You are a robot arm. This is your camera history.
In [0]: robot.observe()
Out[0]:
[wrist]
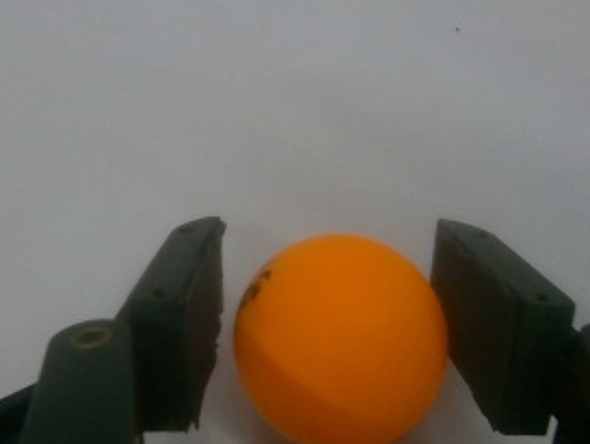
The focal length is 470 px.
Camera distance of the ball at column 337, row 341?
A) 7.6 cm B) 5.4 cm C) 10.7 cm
A
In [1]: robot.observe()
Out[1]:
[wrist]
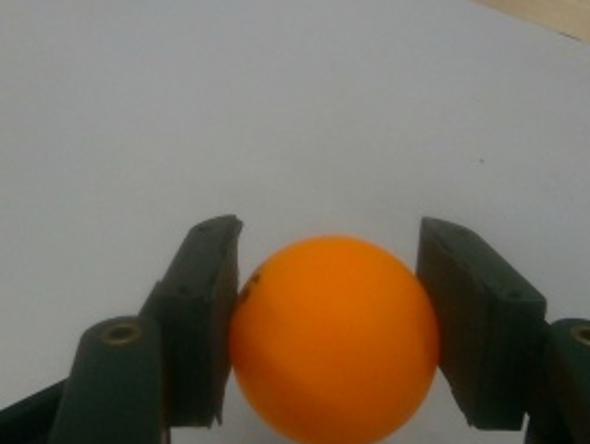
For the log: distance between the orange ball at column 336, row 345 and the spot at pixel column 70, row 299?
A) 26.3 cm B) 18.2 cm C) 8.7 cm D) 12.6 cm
D
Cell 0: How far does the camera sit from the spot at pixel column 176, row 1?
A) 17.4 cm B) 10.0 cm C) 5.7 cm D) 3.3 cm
A
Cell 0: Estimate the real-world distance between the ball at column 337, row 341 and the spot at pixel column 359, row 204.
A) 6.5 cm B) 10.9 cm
A
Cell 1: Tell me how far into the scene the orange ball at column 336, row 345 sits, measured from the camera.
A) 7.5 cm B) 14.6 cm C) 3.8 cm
A
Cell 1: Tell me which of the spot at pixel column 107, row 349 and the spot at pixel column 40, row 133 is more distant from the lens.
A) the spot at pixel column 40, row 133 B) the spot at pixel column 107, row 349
A
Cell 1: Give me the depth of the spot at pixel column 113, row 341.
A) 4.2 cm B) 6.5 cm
B
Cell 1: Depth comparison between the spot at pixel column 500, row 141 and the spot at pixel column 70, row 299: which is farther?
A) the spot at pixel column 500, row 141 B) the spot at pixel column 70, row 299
A
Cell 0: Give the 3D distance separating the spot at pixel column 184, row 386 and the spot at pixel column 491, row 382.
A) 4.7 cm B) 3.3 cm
A
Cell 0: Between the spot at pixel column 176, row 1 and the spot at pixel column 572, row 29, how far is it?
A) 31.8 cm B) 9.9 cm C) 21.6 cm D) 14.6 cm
D
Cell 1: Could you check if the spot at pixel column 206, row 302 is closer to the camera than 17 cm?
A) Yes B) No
A
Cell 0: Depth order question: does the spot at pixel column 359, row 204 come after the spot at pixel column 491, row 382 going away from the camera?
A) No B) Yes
B
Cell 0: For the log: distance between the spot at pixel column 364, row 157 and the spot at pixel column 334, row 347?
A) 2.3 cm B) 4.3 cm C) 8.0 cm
C
